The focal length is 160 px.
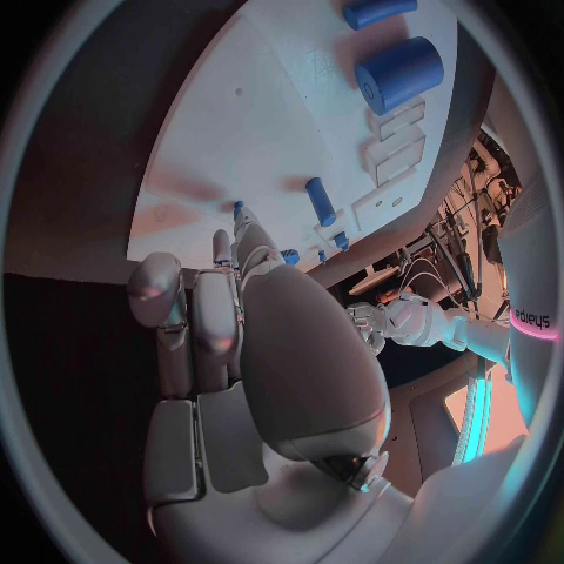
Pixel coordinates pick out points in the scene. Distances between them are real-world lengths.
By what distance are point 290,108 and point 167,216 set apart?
5.41 inches

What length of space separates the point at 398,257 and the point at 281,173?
170.5 cm

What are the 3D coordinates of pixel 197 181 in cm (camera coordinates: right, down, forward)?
(-6.4, -6.4, 10.9)

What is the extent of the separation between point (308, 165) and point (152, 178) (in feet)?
0.440

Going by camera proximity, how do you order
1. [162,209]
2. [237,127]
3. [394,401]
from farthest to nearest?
1. [394,401]
2. [162,209]
3. [237,127]

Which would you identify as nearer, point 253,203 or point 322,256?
point 253,203

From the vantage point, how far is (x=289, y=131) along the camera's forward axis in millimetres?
100

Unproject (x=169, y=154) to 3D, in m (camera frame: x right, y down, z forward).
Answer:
(-0.074, -0.069, 0.080)

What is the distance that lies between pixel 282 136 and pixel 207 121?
5.7 centimetres

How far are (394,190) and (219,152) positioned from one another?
24.6 centimetres

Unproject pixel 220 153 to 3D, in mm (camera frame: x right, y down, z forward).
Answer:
(-42, -75, 97)

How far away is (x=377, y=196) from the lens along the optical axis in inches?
7.68

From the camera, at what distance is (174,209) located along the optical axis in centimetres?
13.1

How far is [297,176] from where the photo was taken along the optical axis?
5.63 inches

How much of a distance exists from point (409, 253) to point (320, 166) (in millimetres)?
1460

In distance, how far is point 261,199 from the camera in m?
0.155

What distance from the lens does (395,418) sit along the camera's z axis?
1590mm

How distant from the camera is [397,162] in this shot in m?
0.129

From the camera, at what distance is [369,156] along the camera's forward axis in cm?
12.9

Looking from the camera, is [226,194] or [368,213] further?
[368,213]

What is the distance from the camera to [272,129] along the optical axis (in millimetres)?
96

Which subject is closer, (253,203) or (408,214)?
(253,203)

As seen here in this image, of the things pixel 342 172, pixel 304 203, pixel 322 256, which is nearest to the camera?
pixel 342 172
